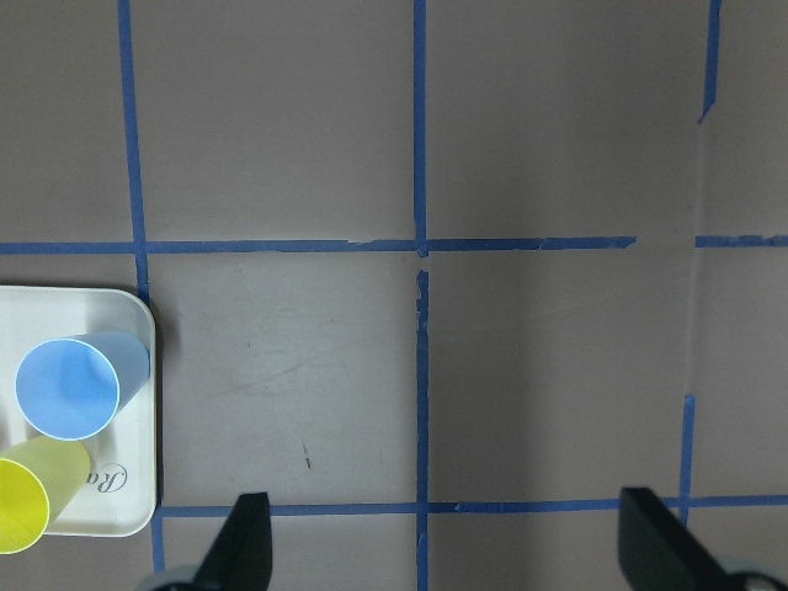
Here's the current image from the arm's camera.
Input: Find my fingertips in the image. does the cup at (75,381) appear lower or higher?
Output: The cup at (75,381) is higher in the image.
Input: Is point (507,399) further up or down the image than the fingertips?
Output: Point (507,399) is further up in the image.
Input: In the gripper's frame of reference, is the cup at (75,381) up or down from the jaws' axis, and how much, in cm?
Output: The gripper's vertical error to the cup at (75,381), expressed in its own frame, is 4.7cm down.
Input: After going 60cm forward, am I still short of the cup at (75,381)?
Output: No.
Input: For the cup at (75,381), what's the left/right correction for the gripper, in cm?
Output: The side-to-side move that centers the gripper on the cup at (75,381) is 28.2cm to the left.
